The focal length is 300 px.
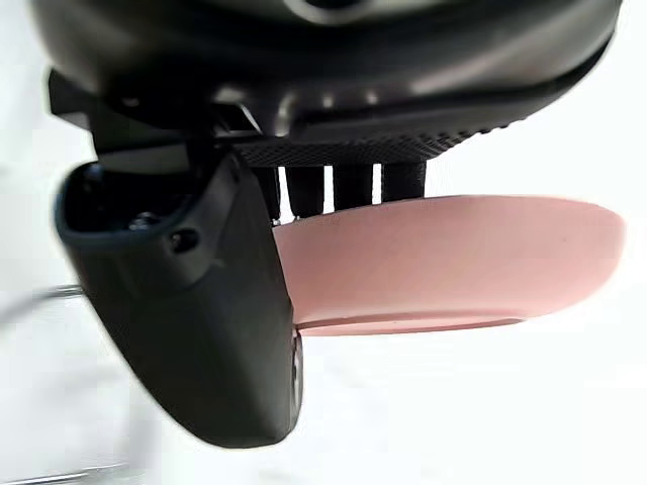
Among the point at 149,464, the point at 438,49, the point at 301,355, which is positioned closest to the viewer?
the point at 438,49

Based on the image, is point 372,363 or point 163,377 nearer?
point 163,377

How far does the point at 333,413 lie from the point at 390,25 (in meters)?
0.426

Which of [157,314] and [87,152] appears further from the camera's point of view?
[87,152]

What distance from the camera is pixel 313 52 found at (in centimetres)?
4.4

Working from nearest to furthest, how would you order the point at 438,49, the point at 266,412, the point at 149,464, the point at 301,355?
1. the point at 438,49
2. the point at 266,412
3. the point at 301,355
4. the point at 149,464

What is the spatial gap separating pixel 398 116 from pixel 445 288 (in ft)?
0.166

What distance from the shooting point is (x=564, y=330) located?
0.400 meters

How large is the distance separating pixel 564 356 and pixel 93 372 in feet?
2.163

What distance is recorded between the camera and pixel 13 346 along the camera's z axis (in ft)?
1.593

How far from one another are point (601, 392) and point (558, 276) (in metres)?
0.416

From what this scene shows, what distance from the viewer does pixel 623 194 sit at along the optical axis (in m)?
0.467

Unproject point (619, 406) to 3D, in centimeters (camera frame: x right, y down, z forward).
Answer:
(34.7, 19.0, 35.7)

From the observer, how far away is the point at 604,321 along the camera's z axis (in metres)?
0.398

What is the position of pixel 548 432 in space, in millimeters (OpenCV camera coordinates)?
(258, 218, 356)

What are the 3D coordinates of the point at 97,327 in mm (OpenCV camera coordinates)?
(-371, 127, 485)

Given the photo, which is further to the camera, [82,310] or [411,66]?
[82,310]

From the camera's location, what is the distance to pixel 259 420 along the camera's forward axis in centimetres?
6.8

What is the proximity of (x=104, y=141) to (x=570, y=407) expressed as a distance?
500 millimetres

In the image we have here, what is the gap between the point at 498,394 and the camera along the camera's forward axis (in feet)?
1.243

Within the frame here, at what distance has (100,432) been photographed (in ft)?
1.360

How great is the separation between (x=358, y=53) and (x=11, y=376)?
2.274ft

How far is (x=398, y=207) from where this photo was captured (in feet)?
0.257
